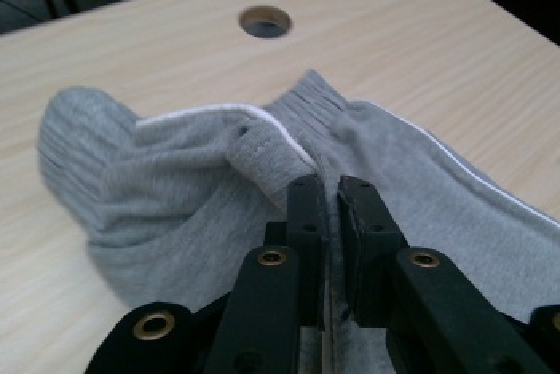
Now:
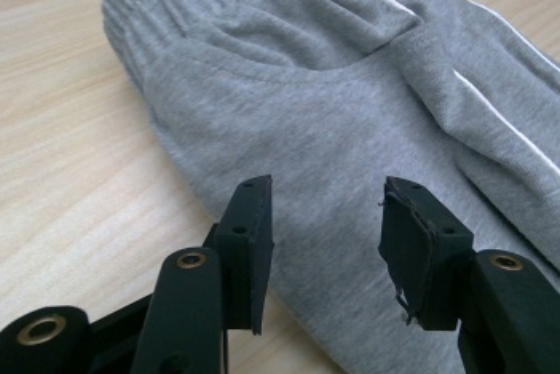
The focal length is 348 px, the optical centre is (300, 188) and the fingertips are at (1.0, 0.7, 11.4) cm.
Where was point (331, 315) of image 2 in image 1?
out of view
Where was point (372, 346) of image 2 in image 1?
out of view
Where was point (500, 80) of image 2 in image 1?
[425, 190]
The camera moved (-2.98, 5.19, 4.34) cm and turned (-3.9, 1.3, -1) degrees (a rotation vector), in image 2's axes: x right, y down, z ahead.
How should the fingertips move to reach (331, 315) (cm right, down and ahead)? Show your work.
Same point in image 1: out of view, so can't triangulate
Estimated depth ~ 10.9 cm
Right of the camera = (x - centre x) * depth / focal length = (331 - 300) * 10.9 / 348 = 1.0 cm
Down from the camera = (y - centre y) * depth / focal length = (315 - 188) * 10.9 / 348 = 4.0 cm
From the fingertips = (right, down, depth) - fingertips = (1.0, 4.0, 10.9) - (1.0, 0.7, 11.4) = (0.0, 3.3, -0.5) cm
If I closed now, would that point be between the fingertips? no
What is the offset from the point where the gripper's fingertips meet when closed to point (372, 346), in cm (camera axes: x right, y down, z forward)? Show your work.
Same point in image 1: out of view, so can't triangulate
Estimated depth ~ 10.6 cm
Right of the camera = (x - centre x) * depth / focal length = (372 - 300) * 10.6 / 348 = 2.2 cm
Down from the camera = (y - centre y) * depth / focal length = (346 - 188) * 10.6 / 348 = 4.8 cm
From the fingertips = (right, down, depth) - fingertips = (2.2, 4.8, 10.6) - (1.0, 0.7, 11.4) = (1.2, 4.1, -0.8) cm
If I closed now, would that point be between the fingertips? no
